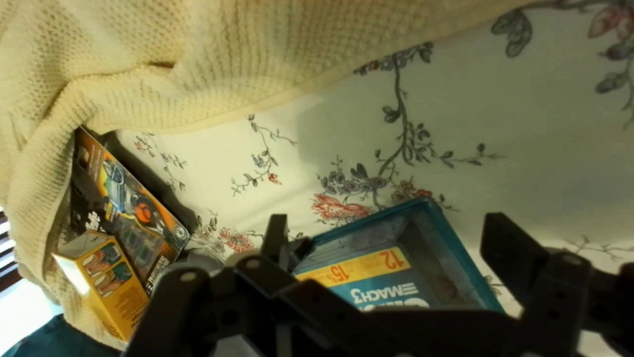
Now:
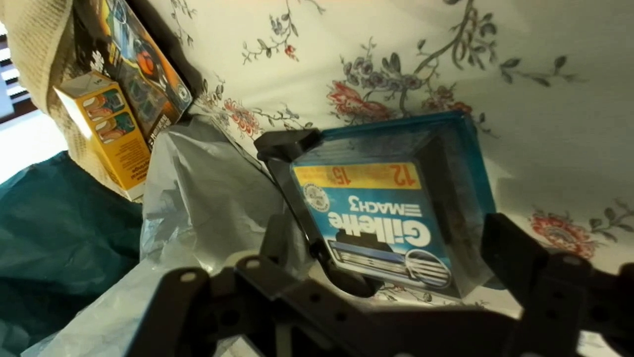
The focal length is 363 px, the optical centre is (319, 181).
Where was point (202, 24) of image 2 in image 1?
[193, 171]
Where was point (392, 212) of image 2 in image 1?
[392, 295]
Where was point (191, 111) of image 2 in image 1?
[187, 247]
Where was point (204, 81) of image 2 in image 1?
[198, 217]
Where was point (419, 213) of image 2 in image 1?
[415, 290]
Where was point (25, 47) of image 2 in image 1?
[25, 222]
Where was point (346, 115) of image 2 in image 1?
[331, 219]
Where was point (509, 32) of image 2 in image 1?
[438, 134]
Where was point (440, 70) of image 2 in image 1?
[397, 169]
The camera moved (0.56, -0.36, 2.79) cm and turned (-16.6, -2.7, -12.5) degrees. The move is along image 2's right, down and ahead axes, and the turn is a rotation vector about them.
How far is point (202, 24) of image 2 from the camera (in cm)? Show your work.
Match in image 1: (193, 171)
Lens distortion: small
Without the rotation = (193, 171) rotated by (16.6, 2.7, 12.5) degrees = (222, 36)
Parallax in x = 222 − 202 = 20 px
Pixels from centre = 222 − 319 = -97 px
Depth = (focal length × move right − pixels from centre × move ahead) ÷ parallax = (363 × 0.56 − (-97) × 2.79) ÷ 20 = (203.28 − (-270.63)) ÷ 20 = 473.91 ÷ 20 = 23.7 cm
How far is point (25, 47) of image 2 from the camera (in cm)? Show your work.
Match in image 1: (25, 222)
Lens distortion: small
Without the rotation = (25, 222) rotated by (16.6, 2.7, 12.5) degrees = (52, 54)
Parallax in x = 52 − 25 = 27 px
Pixels from centre = 52 − 319 = -267 px
Depth = (focal length × move right − pixels from centre × move ahead) ÷ parallax = (363 × 0.56 − (-267) × 2.79) ÷ 27 = (203.28 − (-744.93)) ÷ 27 = 948.21 ÷ 27 = 35.1 cm
